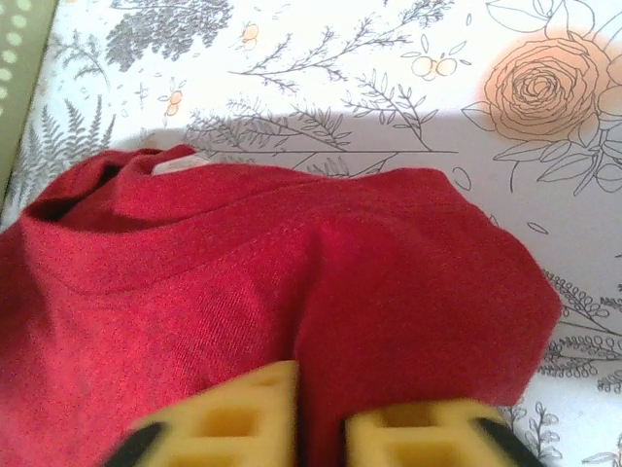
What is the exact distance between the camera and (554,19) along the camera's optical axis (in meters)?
0.143

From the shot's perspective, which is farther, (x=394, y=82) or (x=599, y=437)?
(x=394, y=82)

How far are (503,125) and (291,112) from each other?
9.9 cm

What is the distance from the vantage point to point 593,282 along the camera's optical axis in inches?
4.91

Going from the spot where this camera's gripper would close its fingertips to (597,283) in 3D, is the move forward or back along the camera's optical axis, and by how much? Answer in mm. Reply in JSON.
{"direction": "forward", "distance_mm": 31}

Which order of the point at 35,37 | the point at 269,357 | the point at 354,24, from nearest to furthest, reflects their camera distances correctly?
the point at 269,357, the point at 354,24, the point at 35,37

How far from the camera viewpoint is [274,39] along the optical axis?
205 millimetres

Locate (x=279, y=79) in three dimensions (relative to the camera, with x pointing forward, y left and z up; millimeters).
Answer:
(199, 18, 81)

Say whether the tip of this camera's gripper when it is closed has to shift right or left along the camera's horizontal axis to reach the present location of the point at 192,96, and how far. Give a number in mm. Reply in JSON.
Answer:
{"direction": "left", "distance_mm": 74}

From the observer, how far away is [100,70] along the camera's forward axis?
0.278 m

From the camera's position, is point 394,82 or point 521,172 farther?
point 394,82

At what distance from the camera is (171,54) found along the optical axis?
24.3cm

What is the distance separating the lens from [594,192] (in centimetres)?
12.9

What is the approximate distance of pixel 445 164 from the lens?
0.502 feet

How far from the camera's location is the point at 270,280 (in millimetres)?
116

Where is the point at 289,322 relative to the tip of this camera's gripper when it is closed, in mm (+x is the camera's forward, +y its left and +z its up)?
(20, 9, 9)

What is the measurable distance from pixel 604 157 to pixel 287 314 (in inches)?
4.72

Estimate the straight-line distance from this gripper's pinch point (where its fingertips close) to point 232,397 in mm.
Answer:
27

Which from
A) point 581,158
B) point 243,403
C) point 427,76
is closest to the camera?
point 243,403

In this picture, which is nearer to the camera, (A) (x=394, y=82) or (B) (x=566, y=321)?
(B) (x=566, y=321)

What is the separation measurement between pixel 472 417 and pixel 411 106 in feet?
0.436

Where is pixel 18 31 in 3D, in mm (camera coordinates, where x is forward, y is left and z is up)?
(303, 238, 162)

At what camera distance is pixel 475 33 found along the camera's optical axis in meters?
0.156

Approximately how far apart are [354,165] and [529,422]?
118mm

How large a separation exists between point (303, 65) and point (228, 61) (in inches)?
2.07

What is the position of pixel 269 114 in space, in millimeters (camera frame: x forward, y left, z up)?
(199, 23, 62)

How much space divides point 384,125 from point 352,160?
21 millimetres
